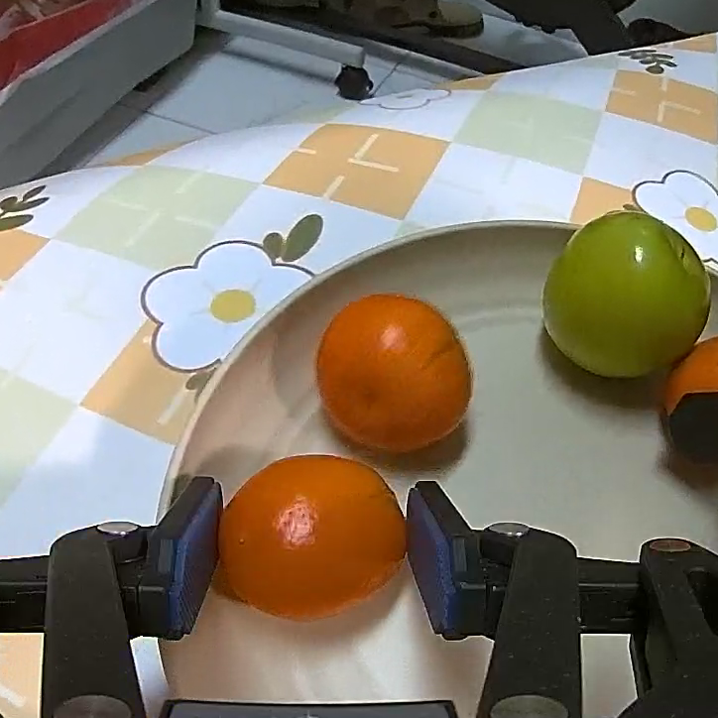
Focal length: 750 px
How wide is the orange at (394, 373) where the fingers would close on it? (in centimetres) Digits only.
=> 3.7
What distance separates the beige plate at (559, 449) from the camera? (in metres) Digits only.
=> 0.195
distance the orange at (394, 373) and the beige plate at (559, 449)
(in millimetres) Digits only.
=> 59
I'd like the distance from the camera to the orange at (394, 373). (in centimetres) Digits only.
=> 17.2
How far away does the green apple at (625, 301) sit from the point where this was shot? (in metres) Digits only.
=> 0.181
